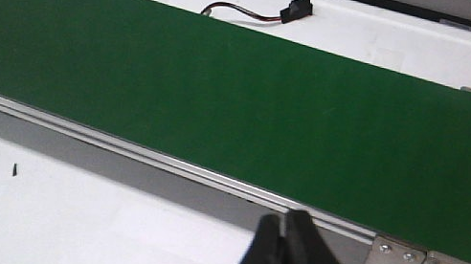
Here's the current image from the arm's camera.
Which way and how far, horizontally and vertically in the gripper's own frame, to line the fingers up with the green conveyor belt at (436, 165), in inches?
Right by 4.2 inches and down by 3.1 inches
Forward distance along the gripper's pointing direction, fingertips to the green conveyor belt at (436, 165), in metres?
0.213 metres
